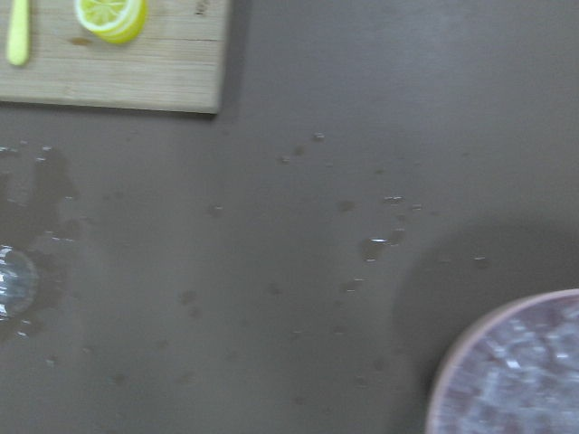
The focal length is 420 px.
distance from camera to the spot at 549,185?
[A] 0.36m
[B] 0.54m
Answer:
[A]
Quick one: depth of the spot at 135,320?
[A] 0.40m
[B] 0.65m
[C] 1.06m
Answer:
[A]
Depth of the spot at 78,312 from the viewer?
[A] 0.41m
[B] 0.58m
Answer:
[A]
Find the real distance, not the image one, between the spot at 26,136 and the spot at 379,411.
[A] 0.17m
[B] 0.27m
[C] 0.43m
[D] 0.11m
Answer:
[C]
